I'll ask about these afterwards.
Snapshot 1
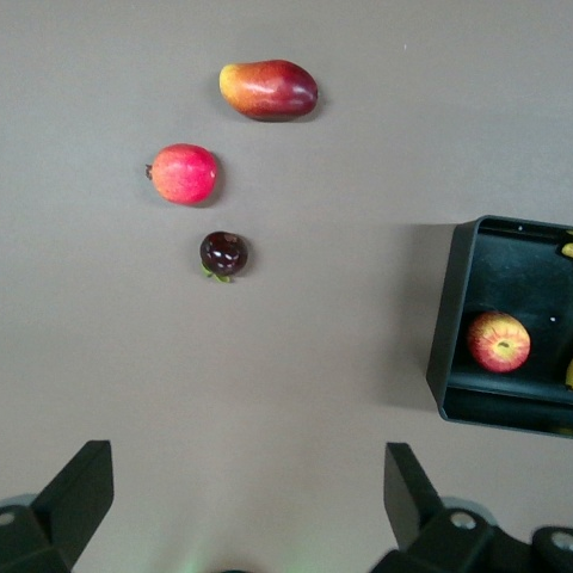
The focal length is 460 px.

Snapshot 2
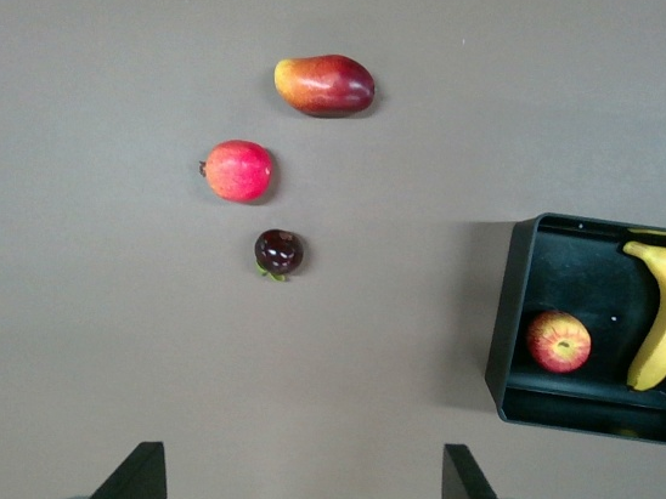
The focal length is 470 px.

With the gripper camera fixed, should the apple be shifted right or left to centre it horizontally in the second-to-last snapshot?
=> Left
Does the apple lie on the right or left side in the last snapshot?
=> Right
